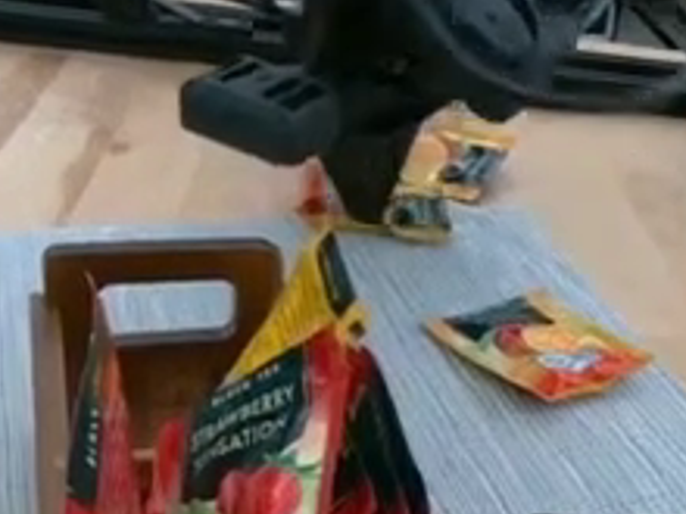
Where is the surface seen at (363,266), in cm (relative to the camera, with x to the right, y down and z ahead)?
(1.0, 0.5, 45.8)

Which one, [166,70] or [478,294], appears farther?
[166,70]

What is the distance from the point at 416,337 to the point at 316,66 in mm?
110

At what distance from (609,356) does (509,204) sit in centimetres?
15.7

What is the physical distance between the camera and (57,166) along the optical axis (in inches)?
20.60

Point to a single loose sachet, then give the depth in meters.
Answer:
(541, 347), 0.398 meters

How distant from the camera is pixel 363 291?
0.438m

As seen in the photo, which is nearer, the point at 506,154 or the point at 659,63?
the point at 506,154

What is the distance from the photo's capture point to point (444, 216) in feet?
1.643

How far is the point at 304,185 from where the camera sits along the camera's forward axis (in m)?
0.532

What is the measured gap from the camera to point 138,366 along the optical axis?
1.079ft

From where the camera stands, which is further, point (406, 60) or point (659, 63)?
point (659, 63)

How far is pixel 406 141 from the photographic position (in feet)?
1.476

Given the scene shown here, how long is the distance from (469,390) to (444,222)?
5.37 inches

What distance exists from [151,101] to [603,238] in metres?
0.272

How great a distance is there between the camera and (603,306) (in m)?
0.443

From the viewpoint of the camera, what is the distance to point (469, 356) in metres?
0.390

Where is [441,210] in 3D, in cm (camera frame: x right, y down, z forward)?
(5.0, -2.3, 50.7)
